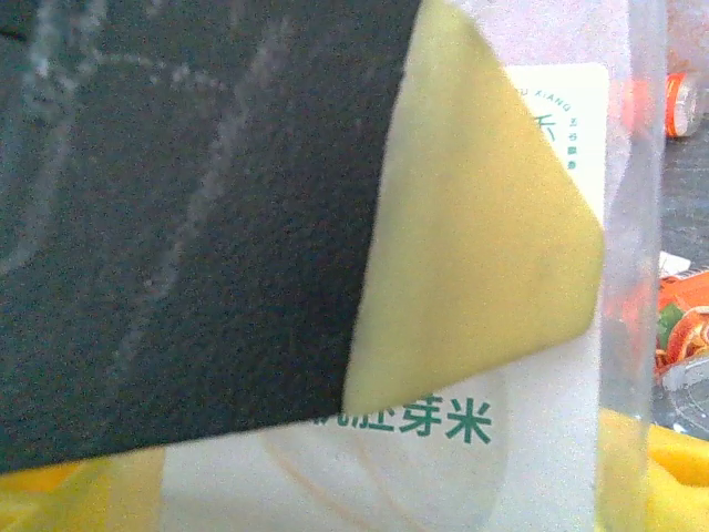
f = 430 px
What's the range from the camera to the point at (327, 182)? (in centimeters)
4 centimeters
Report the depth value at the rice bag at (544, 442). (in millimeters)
55 millimeters
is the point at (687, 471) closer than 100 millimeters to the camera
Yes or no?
yes
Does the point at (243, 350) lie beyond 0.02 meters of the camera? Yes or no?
yes
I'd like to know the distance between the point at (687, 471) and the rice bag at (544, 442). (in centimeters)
3 centimeters
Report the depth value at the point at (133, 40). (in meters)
0.04 meters
